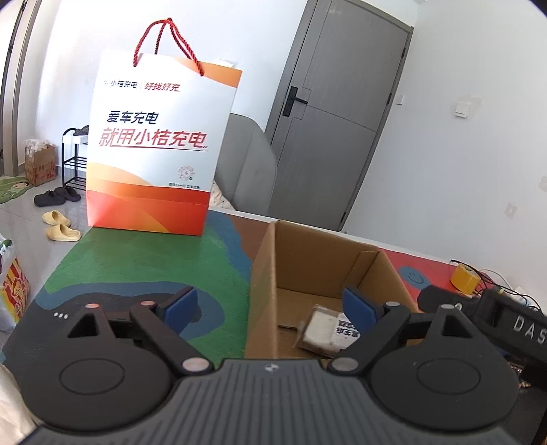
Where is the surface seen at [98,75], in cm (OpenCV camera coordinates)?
(-22.5, -20.1, 23.0)

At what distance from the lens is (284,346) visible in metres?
0.261

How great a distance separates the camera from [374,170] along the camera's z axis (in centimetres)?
184.4

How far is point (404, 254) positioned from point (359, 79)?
62.91 inches

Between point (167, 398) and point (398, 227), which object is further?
point (398, 227)

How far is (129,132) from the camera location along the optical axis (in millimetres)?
287

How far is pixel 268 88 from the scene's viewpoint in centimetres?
162.2

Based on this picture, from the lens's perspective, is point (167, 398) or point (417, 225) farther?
point (417, 225)

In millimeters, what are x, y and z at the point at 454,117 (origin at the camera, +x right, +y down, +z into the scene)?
(999, -610, 1015)

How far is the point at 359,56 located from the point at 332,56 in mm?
220

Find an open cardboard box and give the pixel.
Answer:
(263,274)

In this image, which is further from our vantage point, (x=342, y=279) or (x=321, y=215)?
(x=321, y=215)

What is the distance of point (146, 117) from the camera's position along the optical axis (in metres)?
0.285

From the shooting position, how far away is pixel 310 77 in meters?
1.594

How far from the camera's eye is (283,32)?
141.1cm

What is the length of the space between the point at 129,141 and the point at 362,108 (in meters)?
1.869

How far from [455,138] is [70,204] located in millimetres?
2606

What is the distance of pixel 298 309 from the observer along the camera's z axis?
319 millimetres
